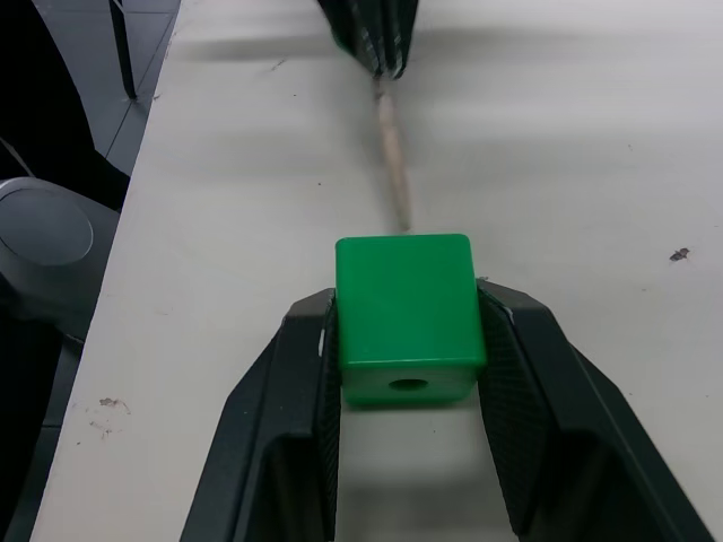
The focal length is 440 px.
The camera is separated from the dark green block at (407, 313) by 8 cm.
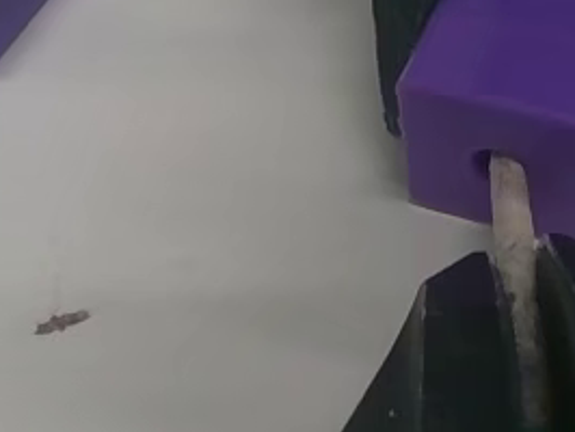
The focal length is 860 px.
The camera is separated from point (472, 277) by 9 cm.
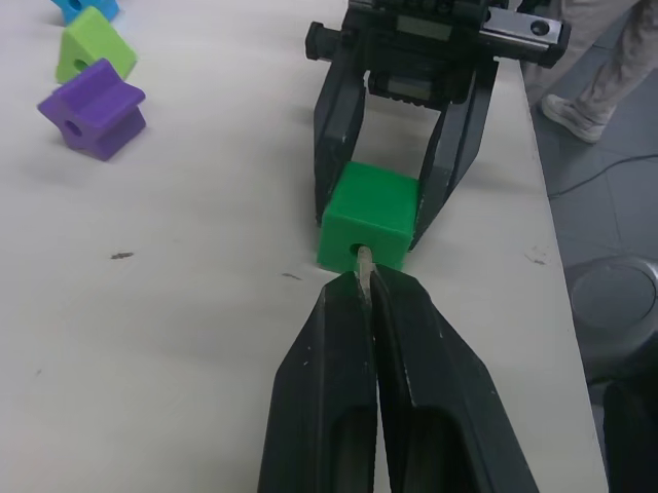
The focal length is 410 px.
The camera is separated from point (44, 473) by 10 cm.
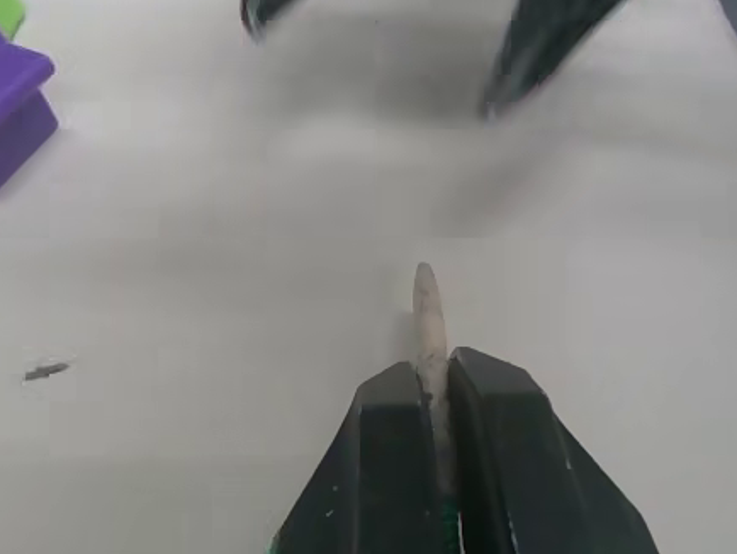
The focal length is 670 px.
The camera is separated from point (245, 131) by 17 cm.
